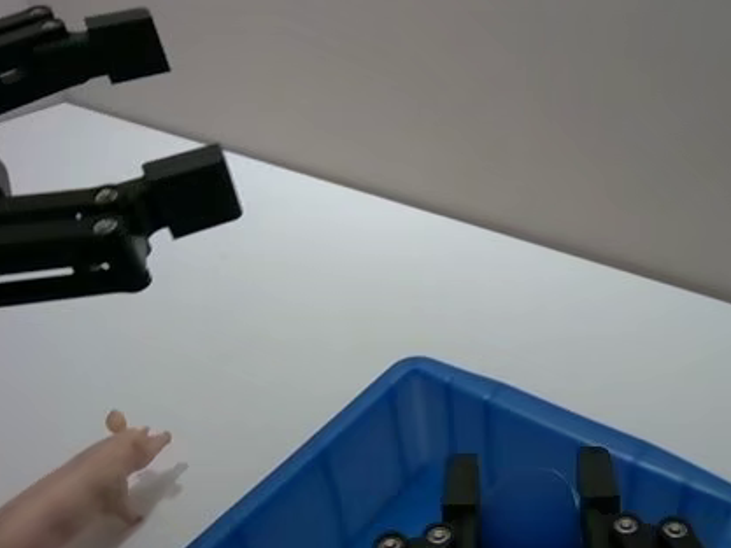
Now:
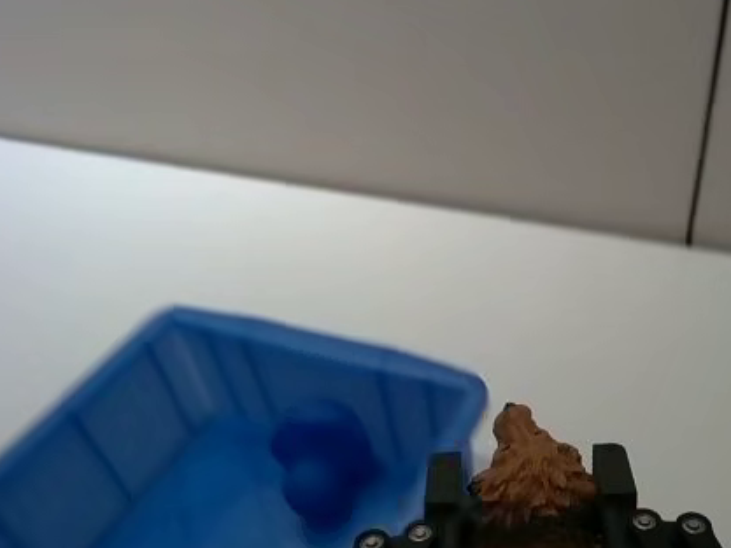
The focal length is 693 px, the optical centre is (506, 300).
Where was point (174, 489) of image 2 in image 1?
hidden
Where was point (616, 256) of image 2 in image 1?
out of view
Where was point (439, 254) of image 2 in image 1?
[653, 329]
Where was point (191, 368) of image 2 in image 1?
[421, 418]
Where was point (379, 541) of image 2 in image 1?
on the gripper
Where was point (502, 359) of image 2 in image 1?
[726, 459]
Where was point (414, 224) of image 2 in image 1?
[626, 293]
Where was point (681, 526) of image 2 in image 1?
on the gripper
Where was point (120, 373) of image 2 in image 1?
[365, 417]
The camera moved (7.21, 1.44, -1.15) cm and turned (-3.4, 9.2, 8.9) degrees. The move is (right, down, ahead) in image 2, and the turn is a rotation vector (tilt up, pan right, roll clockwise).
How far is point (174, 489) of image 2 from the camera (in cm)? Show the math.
Same point in image 1: hidden, so can't triangulate
Depth by eye ≈ 34.5 cm
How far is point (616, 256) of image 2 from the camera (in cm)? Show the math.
Same point in image 1: out of view, so can't triangulate
Depth by eye ≈ 48.6 cm
